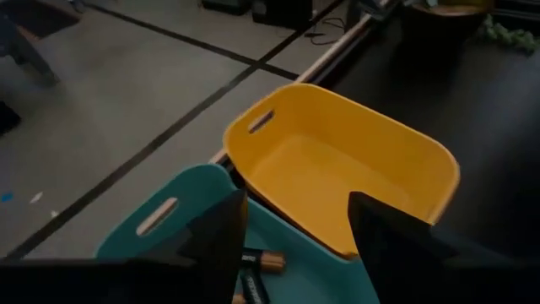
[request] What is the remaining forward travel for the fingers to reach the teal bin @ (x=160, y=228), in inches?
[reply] 2.7in
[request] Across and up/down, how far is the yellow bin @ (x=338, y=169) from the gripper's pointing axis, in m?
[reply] right 0.052m / down 0.045m
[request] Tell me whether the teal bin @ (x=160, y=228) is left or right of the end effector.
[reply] left
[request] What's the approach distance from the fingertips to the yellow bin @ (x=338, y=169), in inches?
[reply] 5.5in
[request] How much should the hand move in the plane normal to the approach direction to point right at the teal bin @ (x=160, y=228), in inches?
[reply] left 3.6in / down 2.4in
